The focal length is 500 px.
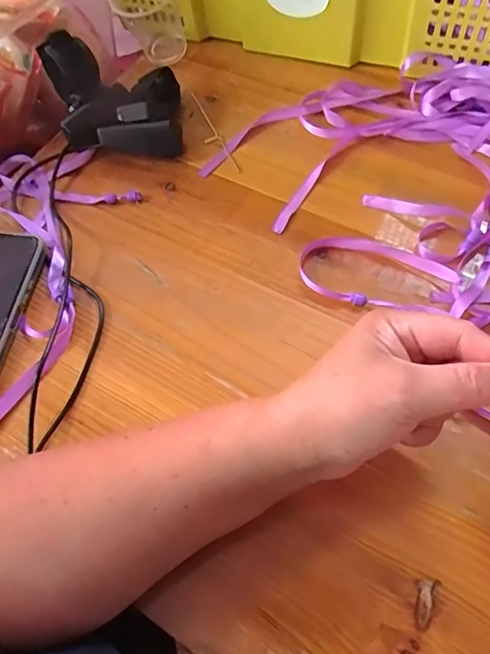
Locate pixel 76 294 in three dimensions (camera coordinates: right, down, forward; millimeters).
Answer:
(-131, -25, 391)

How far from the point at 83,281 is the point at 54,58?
0.221 metres

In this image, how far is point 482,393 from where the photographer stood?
229 millimetres

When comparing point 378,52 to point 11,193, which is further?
point 378,52

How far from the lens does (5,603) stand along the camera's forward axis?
23.9 cm

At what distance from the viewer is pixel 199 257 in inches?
15.94

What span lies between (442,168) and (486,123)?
2.18 inches

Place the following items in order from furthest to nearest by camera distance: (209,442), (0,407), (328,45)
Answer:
(328,45), (0,407), (209,442)

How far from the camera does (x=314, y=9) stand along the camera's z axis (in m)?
0.465

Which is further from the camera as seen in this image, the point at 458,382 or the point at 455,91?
the point at 455,91

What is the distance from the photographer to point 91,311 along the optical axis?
38.5 cm

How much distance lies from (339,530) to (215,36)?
504 mm

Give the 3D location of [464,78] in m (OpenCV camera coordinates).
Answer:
(0.195, -0.221, 0.447)

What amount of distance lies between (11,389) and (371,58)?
45.8 centimetres

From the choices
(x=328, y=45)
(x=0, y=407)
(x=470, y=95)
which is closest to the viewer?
(x=0, y=407)

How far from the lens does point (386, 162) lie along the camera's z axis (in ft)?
1.428

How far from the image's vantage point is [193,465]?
249 millimetres

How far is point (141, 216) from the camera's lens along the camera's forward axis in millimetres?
429

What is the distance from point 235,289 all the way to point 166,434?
153mm

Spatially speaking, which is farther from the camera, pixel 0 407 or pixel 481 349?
pixel 0 407

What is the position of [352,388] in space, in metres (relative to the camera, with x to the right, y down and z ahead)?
(0.050, 0.029, 0.234)

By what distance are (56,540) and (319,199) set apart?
31.4 centimetres

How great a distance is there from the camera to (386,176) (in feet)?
1.411
